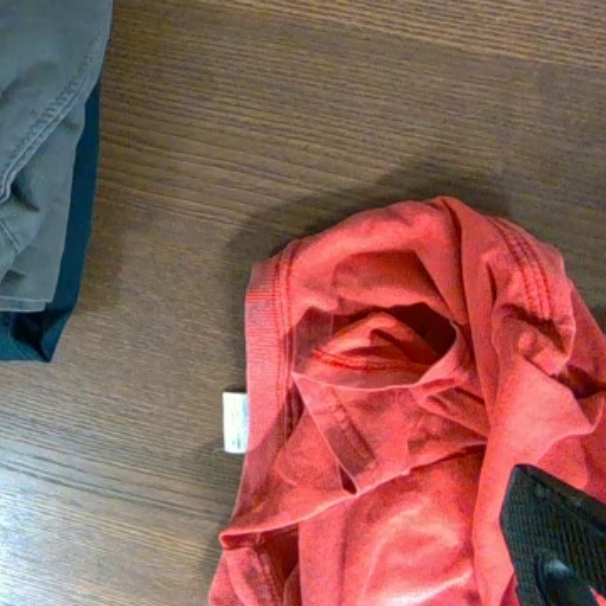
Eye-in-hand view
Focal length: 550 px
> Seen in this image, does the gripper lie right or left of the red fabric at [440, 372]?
left
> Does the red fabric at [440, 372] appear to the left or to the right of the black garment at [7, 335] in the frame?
right
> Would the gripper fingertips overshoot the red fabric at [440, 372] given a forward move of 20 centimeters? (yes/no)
Yes.
